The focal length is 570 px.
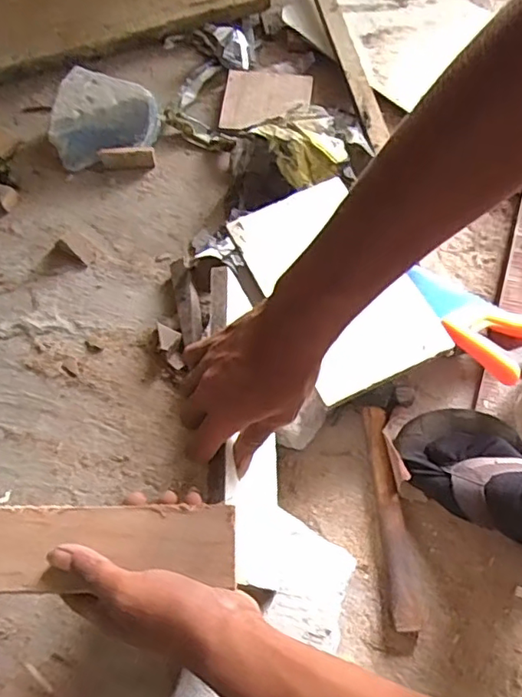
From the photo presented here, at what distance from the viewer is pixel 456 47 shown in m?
0.881

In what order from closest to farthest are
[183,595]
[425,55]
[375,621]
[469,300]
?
[183,595], [375,621], [469,300], [425,55]

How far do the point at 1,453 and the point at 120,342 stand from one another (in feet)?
0.597

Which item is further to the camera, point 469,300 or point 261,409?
point 469,300

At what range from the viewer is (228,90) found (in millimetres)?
847

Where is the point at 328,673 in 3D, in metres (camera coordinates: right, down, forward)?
(0.036, 0.173, 0.298)

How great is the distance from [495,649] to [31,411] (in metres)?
0.549

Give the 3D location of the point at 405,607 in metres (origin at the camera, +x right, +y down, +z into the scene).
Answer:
(0.138, 0.247, 0.538)

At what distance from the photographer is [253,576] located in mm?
507

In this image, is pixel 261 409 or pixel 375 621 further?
pixel 375 621

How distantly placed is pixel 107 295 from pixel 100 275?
0.034m

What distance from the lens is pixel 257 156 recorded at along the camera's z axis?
2.551 ft

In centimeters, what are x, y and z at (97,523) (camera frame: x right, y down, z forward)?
(-10.8, 11.5, 37.5)

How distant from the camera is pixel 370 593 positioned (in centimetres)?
56.1

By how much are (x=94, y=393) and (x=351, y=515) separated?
0.323 metres

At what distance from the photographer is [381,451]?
59.5 centimetres

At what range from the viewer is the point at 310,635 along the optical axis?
0.488 metres

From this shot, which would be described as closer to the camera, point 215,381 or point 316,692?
point 316,692

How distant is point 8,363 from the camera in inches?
27.11

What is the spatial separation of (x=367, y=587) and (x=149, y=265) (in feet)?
1.509

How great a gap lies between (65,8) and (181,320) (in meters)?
0.554

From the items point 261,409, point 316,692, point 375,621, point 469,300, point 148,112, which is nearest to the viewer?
point 316,692

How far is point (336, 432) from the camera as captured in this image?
63.3 cm
